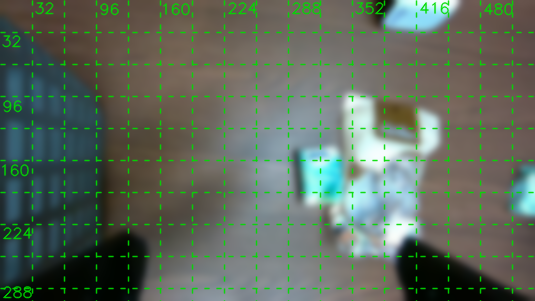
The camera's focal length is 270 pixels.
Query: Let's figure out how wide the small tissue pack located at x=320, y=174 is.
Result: 56 millimeters.
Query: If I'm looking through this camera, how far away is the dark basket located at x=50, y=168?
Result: 213 millimeters.
